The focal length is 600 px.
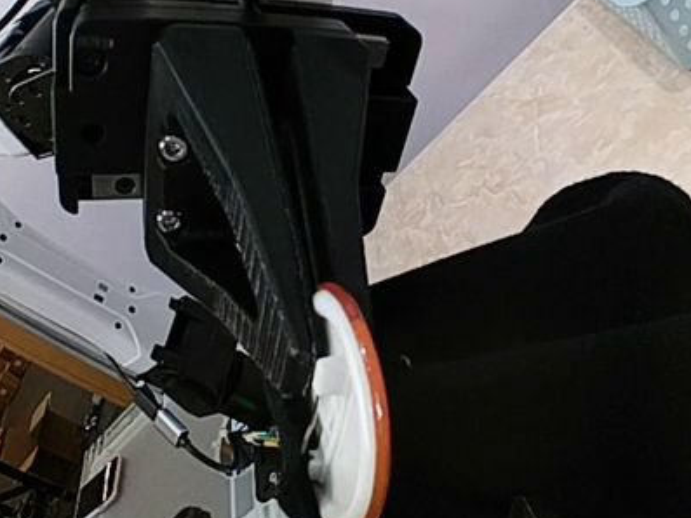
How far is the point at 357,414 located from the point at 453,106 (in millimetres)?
596

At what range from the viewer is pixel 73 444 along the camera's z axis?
324.0 centimetres

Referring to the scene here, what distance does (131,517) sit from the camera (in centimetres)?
68.5

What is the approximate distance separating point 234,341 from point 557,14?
0.481 meters

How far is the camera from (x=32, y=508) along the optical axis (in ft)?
9.453

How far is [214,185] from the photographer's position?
113 millimetres

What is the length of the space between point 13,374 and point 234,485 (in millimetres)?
5167

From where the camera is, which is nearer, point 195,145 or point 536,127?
point 195,145

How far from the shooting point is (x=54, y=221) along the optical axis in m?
0.650

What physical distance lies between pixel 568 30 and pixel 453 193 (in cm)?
20.3

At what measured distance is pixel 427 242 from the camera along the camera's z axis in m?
0.531

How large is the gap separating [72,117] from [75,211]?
0.034 metres

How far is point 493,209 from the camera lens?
1.584 ft

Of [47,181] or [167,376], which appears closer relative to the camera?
[167,376]

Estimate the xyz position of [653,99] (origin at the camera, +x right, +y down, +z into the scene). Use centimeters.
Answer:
(23.4, -11.8, 39.6)

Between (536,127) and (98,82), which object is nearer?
(98,82)

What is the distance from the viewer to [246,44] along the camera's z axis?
0.399 ft

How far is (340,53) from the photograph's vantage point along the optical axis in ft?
0.432

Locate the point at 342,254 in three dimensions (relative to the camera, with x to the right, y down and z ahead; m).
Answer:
(-0.001, -0.001, 0.105)

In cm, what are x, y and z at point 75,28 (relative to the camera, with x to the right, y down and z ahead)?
(-6.1, -5.1, 11.6)

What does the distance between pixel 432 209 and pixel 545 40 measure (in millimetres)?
209

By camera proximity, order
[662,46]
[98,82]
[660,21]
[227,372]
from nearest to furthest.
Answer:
[98,82] < [660,21] < [662,46] < [227,372]

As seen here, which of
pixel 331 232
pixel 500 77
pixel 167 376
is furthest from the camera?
pixel 500 77
